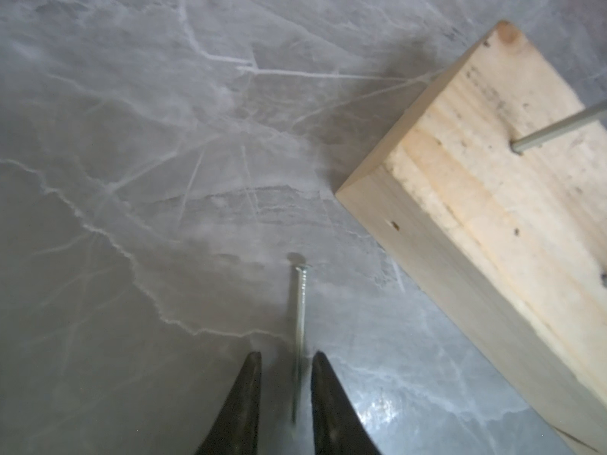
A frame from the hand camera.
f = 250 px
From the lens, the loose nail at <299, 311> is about 10.6 centimetres away.
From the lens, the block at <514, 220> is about 8.9 centimetres away.
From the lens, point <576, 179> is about 9.8 centimetres away.
